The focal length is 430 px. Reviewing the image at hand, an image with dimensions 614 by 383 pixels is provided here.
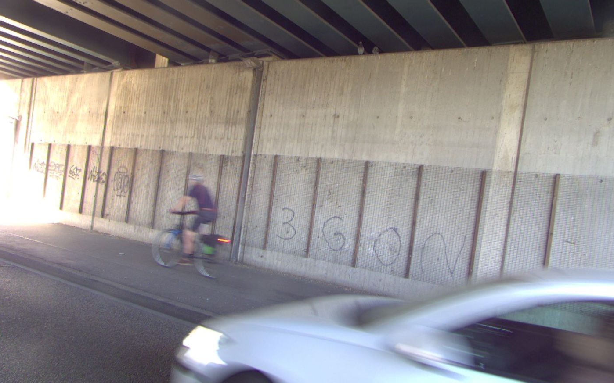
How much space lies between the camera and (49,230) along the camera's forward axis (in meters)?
11.5

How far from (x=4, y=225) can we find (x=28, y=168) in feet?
12.0

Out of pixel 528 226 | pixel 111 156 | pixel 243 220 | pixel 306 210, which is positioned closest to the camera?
pixel 528 226

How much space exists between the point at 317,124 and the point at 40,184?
34.0 ft

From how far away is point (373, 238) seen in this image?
27.2 feet

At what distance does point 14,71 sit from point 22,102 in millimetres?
2184

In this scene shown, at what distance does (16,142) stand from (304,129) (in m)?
11.7

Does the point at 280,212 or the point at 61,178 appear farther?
the point at 61,178

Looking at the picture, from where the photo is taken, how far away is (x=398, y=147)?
8.26 metres

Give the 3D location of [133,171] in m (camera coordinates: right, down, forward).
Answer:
(-4.77, -0.53, 11.79)

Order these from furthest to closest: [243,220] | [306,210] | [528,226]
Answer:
[243,220], [306,210], [528,226]

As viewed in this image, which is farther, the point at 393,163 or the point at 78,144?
the point at 78,144

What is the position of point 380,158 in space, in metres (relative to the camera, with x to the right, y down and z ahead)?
(1.40, -0.60, 8.39)

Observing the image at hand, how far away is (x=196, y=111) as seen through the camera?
1088cm

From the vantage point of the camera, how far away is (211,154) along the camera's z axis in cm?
1051

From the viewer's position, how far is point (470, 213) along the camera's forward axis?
7496mm

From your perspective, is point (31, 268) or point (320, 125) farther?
point (320, 125)

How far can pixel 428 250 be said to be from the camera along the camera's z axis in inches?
305

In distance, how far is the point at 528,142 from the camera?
721cm

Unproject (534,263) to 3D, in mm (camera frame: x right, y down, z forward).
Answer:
(3603, 1116, 6950)

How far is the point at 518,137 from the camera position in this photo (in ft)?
24.0

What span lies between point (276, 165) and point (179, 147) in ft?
10.0

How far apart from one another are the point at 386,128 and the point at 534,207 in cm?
288
